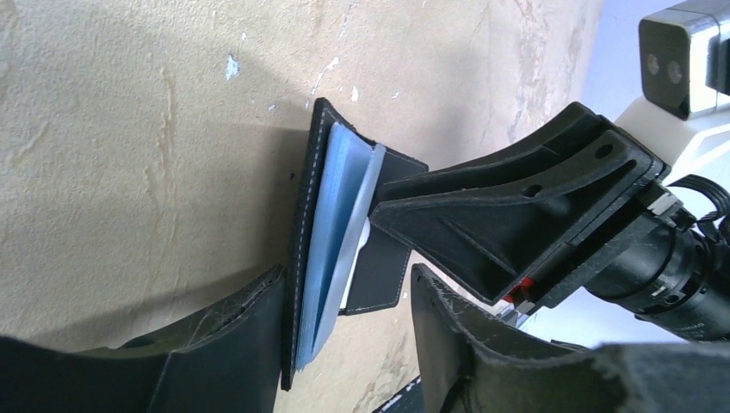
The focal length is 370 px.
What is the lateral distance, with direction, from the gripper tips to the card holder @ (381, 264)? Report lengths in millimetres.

Around 15 millimetres right.

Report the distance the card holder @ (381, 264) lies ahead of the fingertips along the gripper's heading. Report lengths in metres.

Something like 0.05 metres.

